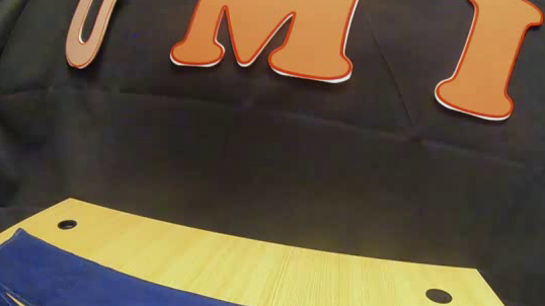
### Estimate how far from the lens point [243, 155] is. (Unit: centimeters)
61.0 centimeters.

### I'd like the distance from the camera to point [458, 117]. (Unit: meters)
0.490 meters.

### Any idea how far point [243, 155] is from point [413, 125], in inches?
12.3 inches.

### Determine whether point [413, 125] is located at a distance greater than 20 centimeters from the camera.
Yes.

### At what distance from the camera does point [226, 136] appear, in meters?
0.608 meters.

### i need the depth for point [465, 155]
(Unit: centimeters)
49.9 centimeters.

